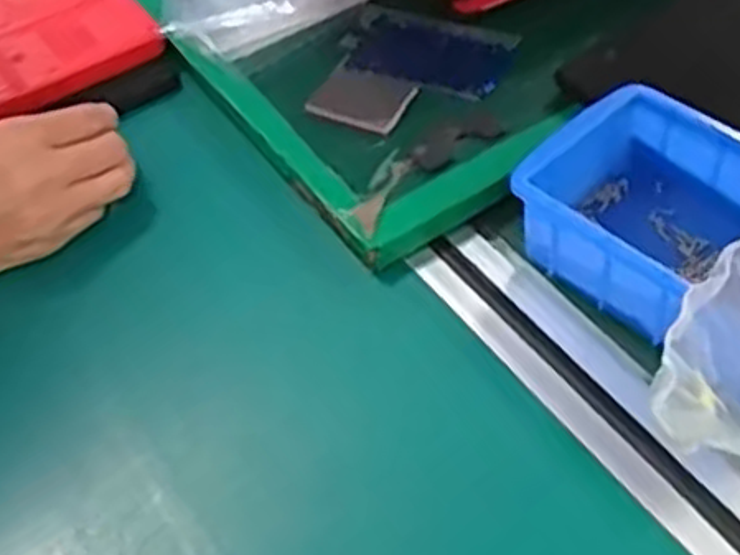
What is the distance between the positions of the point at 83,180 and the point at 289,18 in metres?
0.167

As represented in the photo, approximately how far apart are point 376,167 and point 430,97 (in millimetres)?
64

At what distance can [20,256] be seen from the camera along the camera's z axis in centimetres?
50.2

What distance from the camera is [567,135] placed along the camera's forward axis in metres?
0.470

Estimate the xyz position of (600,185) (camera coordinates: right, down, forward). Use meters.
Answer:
(0.119, -0.048, 0.507)

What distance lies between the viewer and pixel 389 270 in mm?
489

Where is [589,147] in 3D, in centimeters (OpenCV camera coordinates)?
(10.8, -6.4, 48.3)

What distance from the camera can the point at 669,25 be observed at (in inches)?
23.01

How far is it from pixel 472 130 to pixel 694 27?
0.569ft

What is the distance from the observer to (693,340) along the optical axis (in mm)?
364

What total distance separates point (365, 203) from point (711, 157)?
170mm

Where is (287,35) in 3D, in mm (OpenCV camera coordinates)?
(-48, -144, 587)

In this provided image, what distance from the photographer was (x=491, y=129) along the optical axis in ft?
1.741

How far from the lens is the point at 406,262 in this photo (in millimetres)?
490

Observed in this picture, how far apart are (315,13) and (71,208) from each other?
193 mm

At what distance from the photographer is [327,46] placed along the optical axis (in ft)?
1.922

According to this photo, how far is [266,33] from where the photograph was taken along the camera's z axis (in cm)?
58.3
